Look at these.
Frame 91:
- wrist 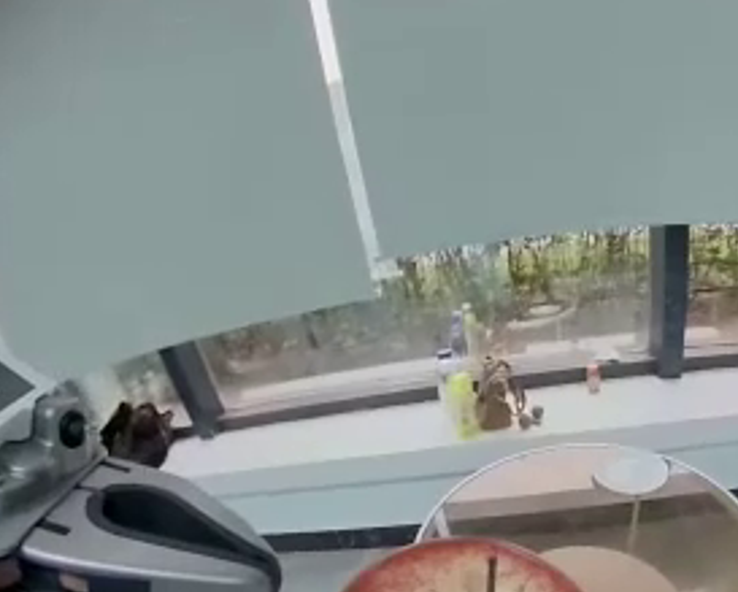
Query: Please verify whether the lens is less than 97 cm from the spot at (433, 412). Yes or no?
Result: no
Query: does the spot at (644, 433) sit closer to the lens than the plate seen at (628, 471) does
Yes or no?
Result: no
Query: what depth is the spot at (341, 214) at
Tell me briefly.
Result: 124.8 cm, roughly.
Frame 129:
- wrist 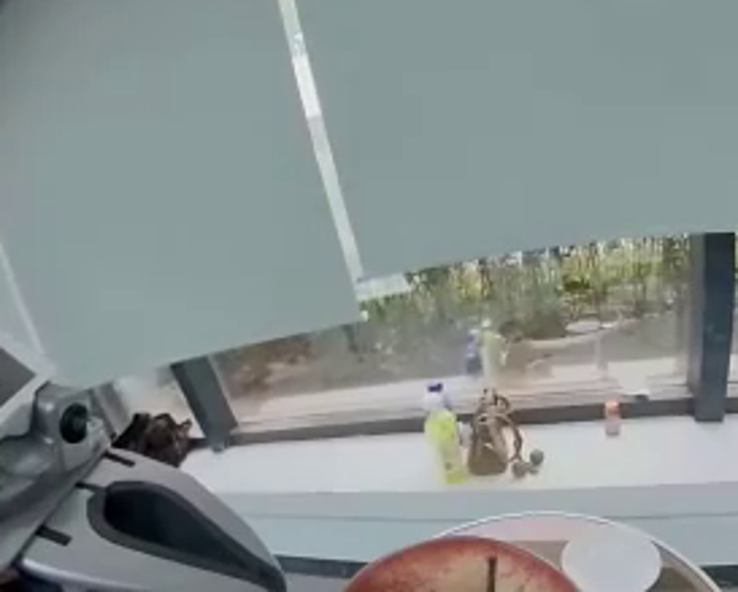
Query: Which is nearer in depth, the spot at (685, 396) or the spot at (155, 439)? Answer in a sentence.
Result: The spot at (685, 396) is closest.
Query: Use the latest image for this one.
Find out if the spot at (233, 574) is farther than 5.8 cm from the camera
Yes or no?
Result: yes
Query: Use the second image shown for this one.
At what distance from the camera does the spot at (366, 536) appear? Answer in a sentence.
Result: I'd estimate 108.2 cm.
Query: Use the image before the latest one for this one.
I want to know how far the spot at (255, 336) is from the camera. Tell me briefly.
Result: Close to 163.3 cm.
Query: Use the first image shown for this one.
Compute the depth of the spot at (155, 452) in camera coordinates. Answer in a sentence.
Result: It's roughly 153.9 cm from the lens.
